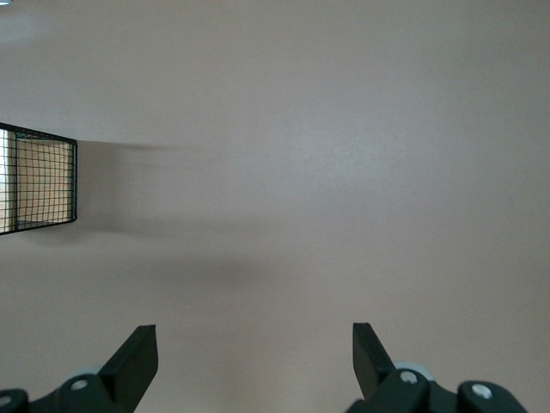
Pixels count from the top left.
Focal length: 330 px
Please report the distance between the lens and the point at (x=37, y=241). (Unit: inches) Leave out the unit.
25.7
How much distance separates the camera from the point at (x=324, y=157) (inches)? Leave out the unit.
24.6
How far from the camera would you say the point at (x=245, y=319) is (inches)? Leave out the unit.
25.7
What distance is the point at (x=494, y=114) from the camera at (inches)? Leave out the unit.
23.9
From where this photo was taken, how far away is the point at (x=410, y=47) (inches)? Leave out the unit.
23.7
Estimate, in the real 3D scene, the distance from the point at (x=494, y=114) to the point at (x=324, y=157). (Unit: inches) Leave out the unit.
12.7
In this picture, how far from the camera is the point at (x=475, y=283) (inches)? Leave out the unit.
25.0
